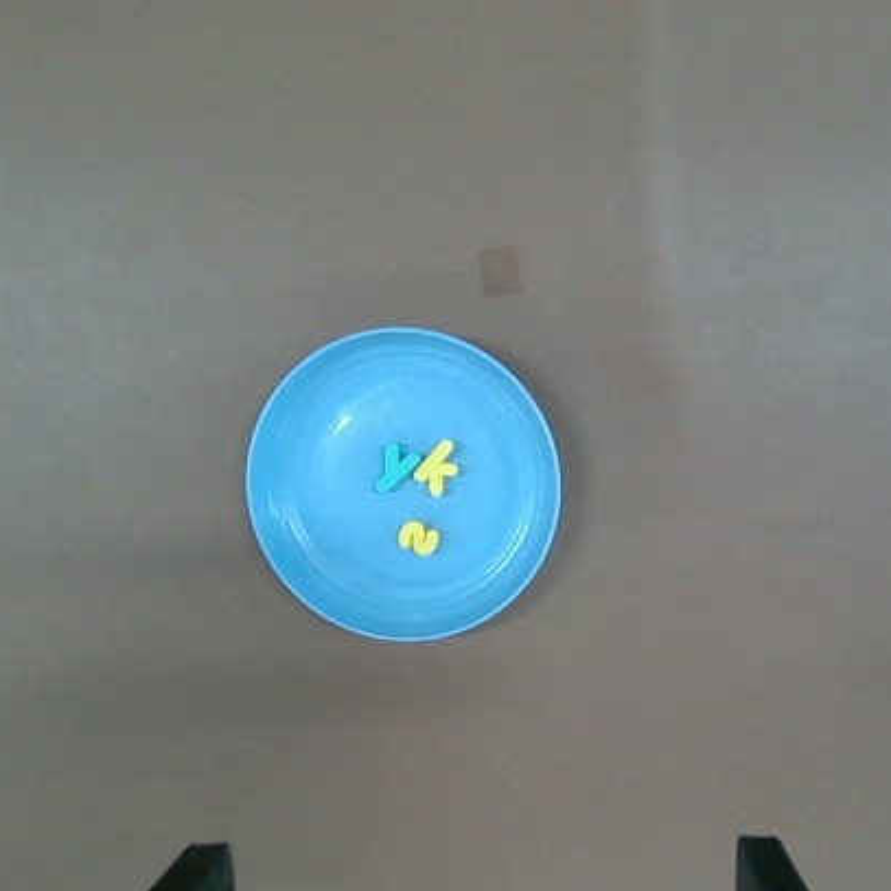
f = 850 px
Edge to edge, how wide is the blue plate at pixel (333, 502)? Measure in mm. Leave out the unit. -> 195
